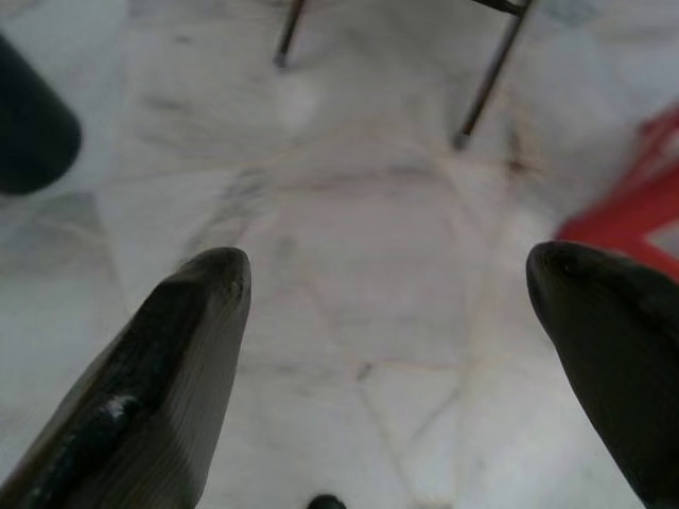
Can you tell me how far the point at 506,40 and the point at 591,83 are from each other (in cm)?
28.2

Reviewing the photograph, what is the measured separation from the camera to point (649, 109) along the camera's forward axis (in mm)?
870

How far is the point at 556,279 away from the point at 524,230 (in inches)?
31.41

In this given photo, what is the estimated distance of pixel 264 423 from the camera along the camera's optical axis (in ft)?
2.227

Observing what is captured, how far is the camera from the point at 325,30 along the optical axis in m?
0.954

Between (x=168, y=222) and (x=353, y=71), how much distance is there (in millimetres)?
494

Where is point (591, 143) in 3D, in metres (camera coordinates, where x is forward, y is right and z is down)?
(0.858, 0.513, -0.216)

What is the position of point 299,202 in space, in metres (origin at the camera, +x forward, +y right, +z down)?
(0.827, -0.069, -0.094)

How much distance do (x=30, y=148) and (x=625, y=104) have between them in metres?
1.159

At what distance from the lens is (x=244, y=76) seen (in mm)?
919

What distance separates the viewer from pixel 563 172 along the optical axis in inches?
33.31

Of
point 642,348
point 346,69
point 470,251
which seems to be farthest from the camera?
point 346,69

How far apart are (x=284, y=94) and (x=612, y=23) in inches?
28.61

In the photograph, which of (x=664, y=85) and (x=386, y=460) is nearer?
(x=386, y=460)

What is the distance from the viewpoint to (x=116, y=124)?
0.894 metres

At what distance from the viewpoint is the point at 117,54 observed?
0.956 meters

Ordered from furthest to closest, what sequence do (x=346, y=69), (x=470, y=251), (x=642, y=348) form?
(x=346, y=69), (x=470, y=251), (x=642, y=348)

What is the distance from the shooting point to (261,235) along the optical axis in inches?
31.70

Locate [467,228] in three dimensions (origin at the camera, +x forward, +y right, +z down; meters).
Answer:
(0.818, 0.250, -0.043)

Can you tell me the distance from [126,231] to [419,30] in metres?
0.748

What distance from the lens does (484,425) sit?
675 mm

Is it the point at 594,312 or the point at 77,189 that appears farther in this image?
the point at 77,189

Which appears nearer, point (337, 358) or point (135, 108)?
point (337, 358)
